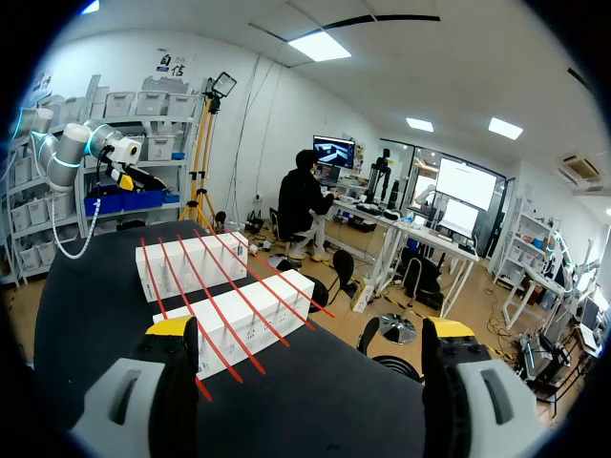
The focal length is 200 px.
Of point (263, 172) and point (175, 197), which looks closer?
point (175, 197)

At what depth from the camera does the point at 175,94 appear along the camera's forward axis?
118.1cm

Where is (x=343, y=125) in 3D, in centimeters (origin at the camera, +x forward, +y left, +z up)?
(402.0, -73.5, 242.9)

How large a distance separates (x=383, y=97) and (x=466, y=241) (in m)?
3.003

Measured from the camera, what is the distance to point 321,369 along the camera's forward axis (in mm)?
297

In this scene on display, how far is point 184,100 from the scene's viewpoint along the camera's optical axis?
4.211ft

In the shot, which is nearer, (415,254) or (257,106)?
(415,254)

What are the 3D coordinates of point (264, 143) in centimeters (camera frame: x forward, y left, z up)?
(276.9, 68.7, 135.7)

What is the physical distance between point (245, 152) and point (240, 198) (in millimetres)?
691

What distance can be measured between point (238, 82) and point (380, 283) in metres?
3.014

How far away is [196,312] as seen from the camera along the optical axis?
0.763 feet

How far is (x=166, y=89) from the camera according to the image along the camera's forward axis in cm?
133.3

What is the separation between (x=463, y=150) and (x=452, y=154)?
67.3cm

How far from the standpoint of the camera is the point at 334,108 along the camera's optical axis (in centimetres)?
359.6

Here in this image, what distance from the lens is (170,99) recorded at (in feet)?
3.846

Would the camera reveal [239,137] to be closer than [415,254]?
No

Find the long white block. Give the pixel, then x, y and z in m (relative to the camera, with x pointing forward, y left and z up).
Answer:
(243,320), at (0.253, 0.093, -0.122)

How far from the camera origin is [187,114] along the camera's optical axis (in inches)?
54.38
